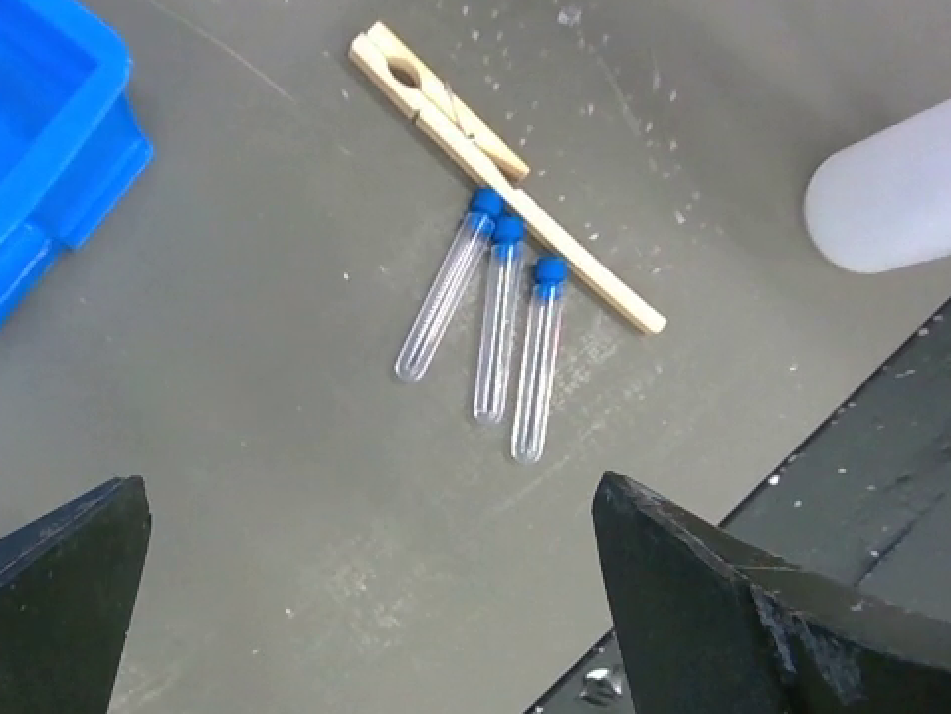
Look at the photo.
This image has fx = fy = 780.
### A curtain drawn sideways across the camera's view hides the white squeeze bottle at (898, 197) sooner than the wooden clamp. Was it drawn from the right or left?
right

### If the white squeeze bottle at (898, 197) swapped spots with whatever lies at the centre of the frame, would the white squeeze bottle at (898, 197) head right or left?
left

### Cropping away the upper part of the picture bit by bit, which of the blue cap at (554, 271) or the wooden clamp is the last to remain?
the blue cap

